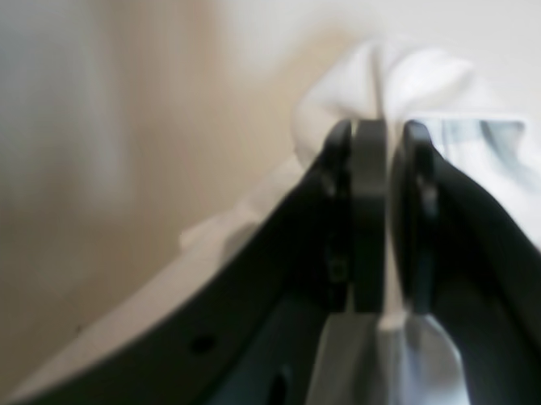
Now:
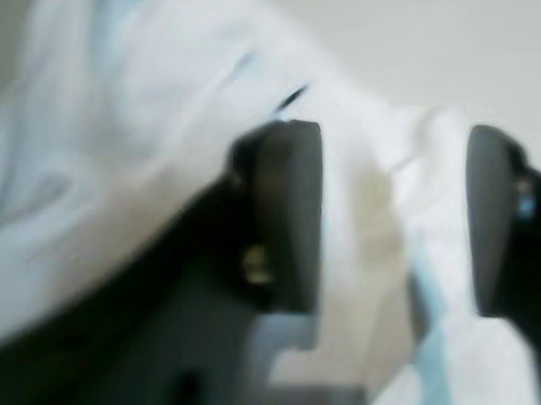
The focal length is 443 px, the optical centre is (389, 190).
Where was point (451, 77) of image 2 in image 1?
out of view
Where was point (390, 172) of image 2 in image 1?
out of view
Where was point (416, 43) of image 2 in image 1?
out of view
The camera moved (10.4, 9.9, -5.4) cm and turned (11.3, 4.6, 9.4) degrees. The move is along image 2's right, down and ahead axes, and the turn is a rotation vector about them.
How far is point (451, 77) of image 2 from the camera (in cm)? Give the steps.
Match in image 1: out of view, so can't triangulate
Depth by eye ≈ 23.4 cm
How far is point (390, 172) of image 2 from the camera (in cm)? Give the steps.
Match in image 1: out of view, so can't triangulate
Depth by eye ≈ 21.5 cm
